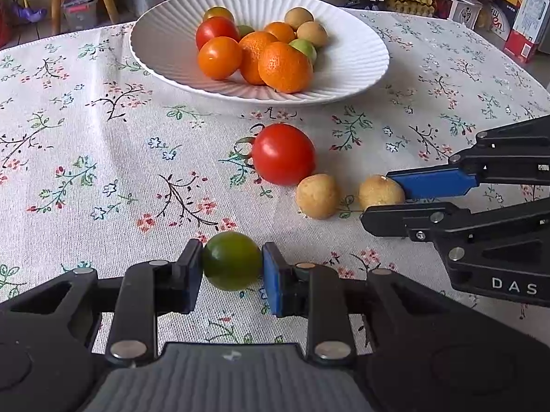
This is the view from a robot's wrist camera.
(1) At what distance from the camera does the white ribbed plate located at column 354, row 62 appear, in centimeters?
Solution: About 25.2 centimeters from the camera.
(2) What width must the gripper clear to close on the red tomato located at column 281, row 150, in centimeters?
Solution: I'd say 3.5 centimeters.
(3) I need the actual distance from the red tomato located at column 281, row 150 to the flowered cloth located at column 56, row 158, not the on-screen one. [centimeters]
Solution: ~14.5 centimeters
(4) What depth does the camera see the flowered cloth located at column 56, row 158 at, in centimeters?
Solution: Estimated at 20.9 centimeters.
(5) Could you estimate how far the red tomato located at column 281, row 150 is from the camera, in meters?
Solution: About 0.184 meters from the camera.
